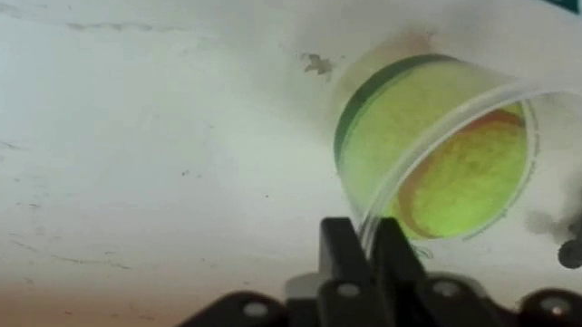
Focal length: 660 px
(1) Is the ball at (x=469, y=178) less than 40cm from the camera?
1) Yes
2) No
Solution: 1
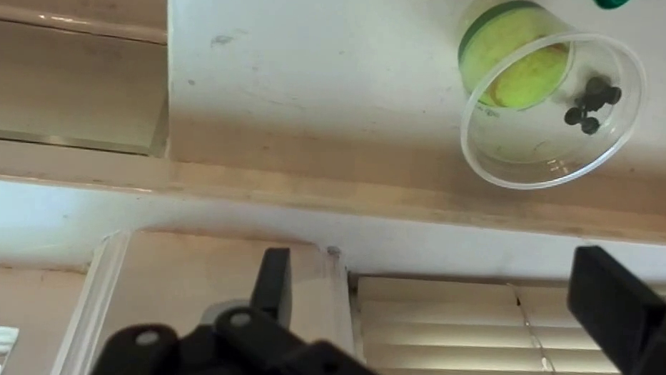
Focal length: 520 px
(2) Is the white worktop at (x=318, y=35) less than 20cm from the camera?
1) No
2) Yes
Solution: 1
